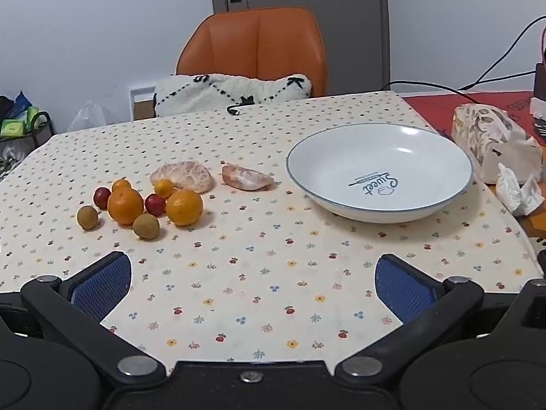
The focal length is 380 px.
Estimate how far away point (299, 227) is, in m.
0.375
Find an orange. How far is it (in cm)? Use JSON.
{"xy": [184, 206], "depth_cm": 38.4}
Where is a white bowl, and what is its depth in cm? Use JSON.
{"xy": [378, 173], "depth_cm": 43.8}
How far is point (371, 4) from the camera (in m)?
1.775
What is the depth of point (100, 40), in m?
1.796
